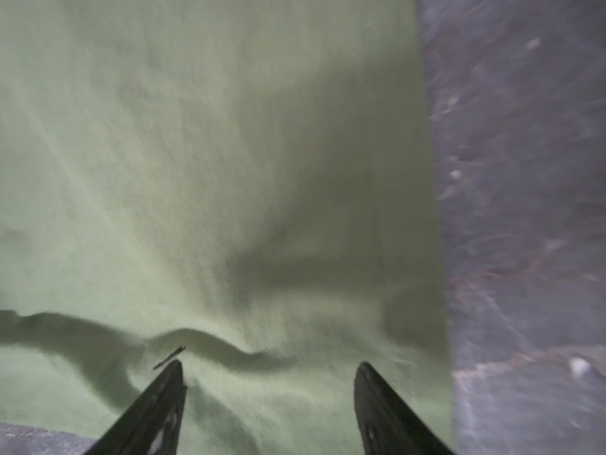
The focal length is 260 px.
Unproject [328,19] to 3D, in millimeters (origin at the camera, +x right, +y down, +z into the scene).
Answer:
(9, -71, 95)

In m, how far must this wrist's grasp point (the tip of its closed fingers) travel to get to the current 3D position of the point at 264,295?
0.037

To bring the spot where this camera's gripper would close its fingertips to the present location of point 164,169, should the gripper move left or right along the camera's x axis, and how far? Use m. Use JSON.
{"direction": "left", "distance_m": 0.052}

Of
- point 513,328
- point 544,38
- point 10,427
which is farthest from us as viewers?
point 10,427

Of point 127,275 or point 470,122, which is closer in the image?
point 470,122

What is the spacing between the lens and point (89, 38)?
0.345ft

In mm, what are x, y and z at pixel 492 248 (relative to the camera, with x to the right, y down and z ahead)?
(70, 7, 105)

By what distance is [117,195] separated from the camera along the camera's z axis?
0.118 metres

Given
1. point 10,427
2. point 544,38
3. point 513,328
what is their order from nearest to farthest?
point 544,38, point 513,328, point 10,427

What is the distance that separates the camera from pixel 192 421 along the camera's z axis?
0.484 feet

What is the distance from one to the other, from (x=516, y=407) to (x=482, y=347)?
0.091 feet

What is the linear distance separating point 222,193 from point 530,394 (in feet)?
0.487

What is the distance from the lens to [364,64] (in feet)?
0.318

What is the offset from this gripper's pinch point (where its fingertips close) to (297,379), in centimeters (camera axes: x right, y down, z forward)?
(0.9, 2.2, 3.6)

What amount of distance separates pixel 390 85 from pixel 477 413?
0.133 meters

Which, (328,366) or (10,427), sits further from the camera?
(10,427)

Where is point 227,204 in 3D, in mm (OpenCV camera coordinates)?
(-35, -10, 113)

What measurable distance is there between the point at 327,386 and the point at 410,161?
0.104 metres

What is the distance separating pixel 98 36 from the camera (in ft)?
0.343

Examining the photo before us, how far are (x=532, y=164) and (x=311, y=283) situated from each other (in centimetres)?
8.9

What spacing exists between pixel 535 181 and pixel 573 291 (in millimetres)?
40

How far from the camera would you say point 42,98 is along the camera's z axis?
0.116m

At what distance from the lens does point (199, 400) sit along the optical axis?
144 mm

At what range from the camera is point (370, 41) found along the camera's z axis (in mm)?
95

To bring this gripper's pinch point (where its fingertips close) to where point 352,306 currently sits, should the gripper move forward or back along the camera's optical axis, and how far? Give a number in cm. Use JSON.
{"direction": "forward", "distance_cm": 2.5}

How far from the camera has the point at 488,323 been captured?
111mm
